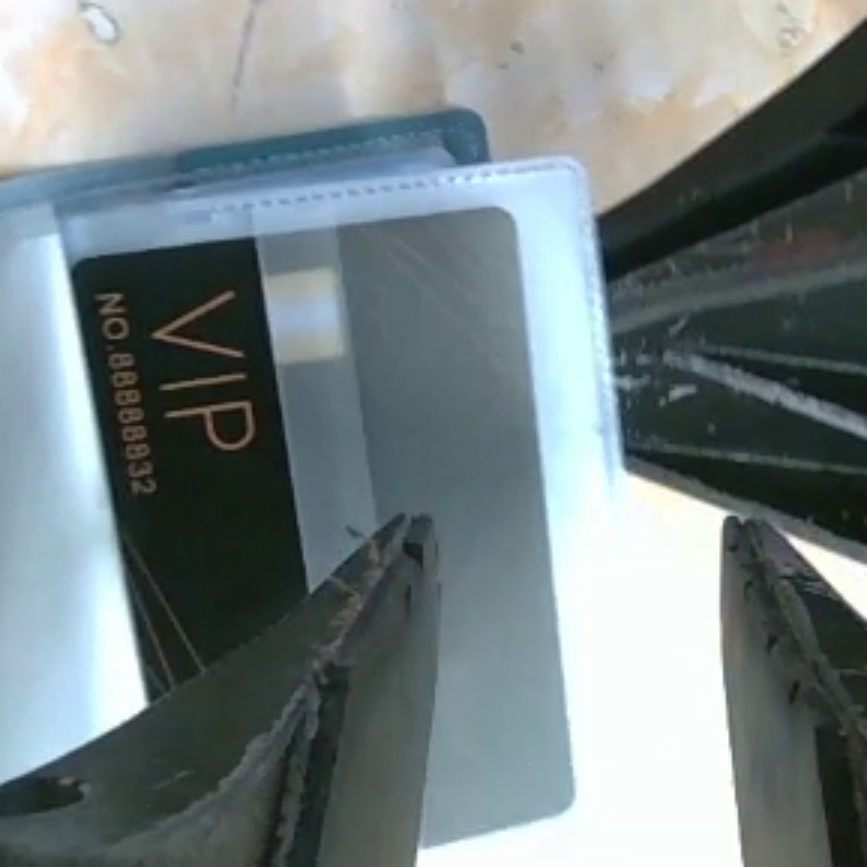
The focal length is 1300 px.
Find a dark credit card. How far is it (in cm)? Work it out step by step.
Pixel: (169, 304)
Endpoints: (108, 480), (285, 447)
Apparent size = √((285 - 108)² + (480 - 447)²) = 180 px
Physical size ≈ 2.1 cm
Distance = focal length × physical size / apparent size = 1300 × 2.1 / 180 = 15.2 cm
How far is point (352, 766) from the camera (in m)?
0.090
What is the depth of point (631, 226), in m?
0.178
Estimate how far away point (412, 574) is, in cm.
12.6
